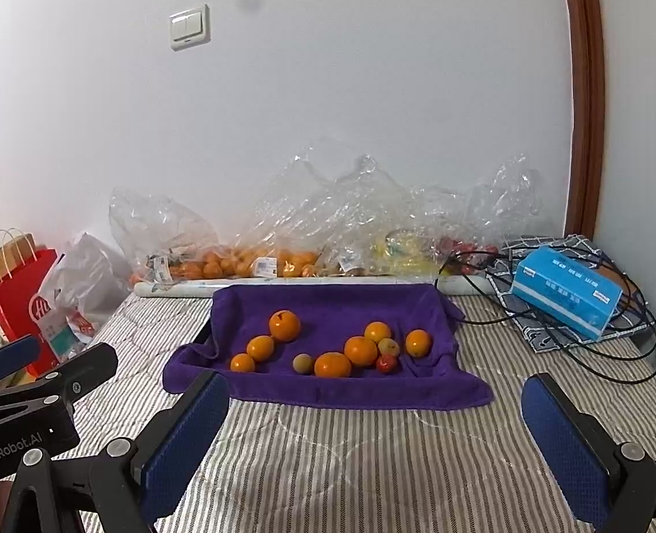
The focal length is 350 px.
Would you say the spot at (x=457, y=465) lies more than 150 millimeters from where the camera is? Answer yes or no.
yes
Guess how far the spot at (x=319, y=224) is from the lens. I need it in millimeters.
657 millimeters
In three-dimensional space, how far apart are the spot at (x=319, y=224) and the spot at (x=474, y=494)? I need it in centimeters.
51.7 centimeters
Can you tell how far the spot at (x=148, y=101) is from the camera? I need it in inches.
25.0 inches
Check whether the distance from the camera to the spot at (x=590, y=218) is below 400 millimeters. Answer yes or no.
no
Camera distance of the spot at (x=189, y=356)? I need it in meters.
0.430 meters
